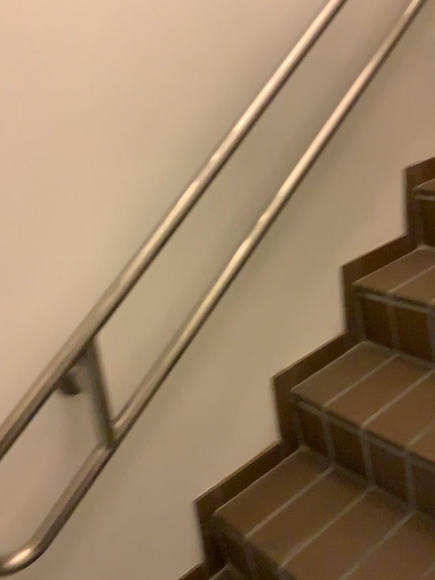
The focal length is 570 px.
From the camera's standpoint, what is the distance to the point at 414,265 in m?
1.54

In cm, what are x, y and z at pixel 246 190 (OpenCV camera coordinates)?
(6, -21, 119)

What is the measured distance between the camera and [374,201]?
1527 millimetres

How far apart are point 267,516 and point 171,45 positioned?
100 cm

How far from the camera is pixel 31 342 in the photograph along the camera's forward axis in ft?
3.15

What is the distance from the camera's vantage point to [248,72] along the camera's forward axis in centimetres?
113

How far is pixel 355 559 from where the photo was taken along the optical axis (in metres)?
1.16

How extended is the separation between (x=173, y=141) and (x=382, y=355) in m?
0.80

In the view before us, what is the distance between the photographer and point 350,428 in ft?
4.14

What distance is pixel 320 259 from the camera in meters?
1.43

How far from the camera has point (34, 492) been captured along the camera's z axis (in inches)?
40.5

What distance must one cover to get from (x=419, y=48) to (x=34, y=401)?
133 cm

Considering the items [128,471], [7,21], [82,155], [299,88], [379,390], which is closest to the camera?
[7,21]

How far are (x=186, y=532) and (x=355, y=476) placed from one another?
403mm

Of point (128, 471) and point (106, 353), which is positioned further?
point (128, 471)

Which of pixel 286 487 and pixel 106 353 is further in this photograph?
pixel 286 487

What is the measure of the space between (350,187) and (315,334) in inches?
15.2

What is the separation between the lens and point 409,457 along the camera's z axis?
1158 mm

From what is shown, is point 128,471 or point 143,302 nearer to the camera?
point 143,302

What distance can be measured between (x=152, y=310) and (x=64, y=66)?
0.46 meters

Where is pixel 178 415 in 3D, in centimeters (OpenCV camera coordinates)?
(-8, 26, 121)

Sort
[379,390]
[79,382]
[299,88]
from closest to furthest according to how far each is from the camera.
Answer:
1. [79,382]
2. [299,88]
3. [379,390]

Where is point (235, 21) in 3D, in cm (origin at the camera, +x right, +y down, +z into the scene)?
(3, -51, 108)
